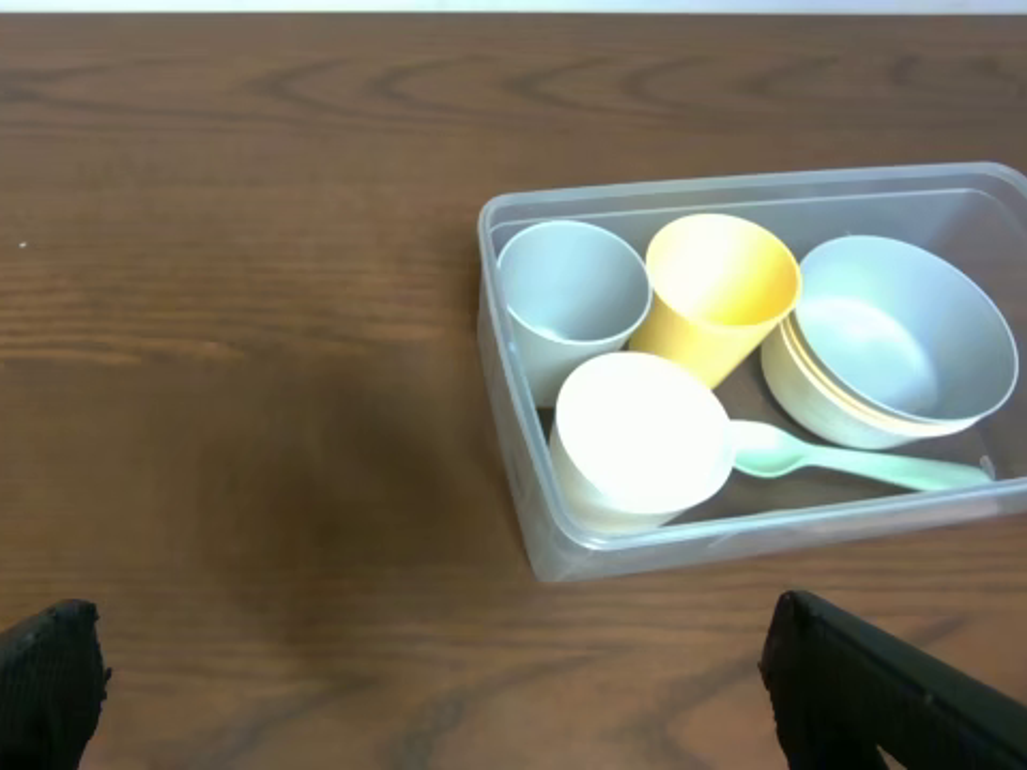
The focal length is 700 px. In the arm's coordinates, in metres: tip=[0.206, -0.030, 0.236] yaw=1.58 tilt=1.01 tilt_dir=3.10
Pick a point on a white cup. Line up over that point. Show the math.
White cup: at (640, 445)
Spot straight below the gripper: (374, 757)
Gap right in the image ≈ 0.106 m
Gap up in the image ≈ 0.112 m
Image right, in the arm's axes = (cos(yaw), sin(yaw)) = (cos(1.58), sin(1.58)) = (-0.009, 1.000)
Image up, in the arm's axes = (-sin(yaw), cos(yaw)) = (-1.000, -0.009)
Move = gap right × image right + gap up × image up = 0.106 × (-0.009, 1.000) + 0.112 × (-1.000, -0.009) = (-0.113, 0.105) m
Goal = tip + move = (0.206, -0.030) + (-0.113, 0.105) = (0.093, 0.075) m
Length of the move = √((-0.113)² + 0.105²) = 0.154 m
Already lined up (within 0.02 m)? 0.154 ≥ 0.02, so no
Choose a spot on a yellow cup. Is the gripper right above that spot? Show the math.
Yellow cup: at (722, 266)
Spot straight below the gripper: (374, 757)
Gap right in the image ≈ 0.176 m
Gap up in the image ≈ 0.230 m
Image right, in the arm's axes = (cos(yaw), sin(yaw)) = (cos(1.58), sin(1.58)) = (-0.009, 1.000)
Image up, in the arm's axes = (-sin(yaw), cos(yaw)) = (-1.000, -0.009)
Move = gap right × image right + gap up × image up = 0.176 × (-0.009, 1.000) + 0.230 × (-1.000, -0.009) = (-0.232, 0.174) m
Goal = tip + move = (0.206, -0.030) + (-0.232, 0.174) = (-0.026, 0.144) m
Length of the move = √((-0.232)² + 0.174²) = 0.290 m
Lined up (within 0.02 m)? 0.290 ≥ 0.02, so no
